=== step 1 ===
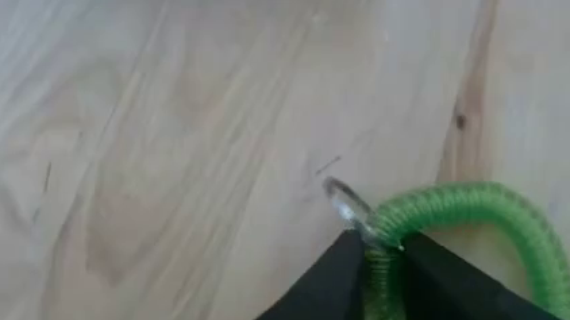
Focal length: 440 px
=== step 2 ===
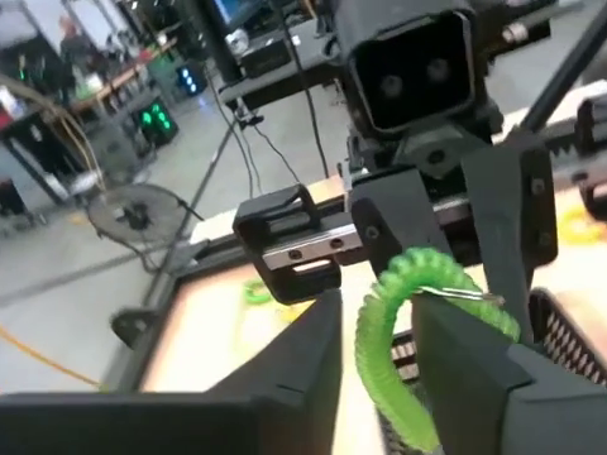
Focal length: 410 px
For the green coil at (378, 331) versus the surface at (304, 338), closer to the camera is the surface at (304, 338).
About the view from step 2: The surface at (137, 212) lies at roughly 2.472 m from the camera.
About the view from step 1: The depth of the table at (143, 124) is 0.130 m.
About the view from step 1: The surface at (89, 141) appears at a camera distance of 0.132 m.
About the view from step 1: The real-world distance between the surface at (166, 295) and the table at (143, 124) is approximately 0.048 m.
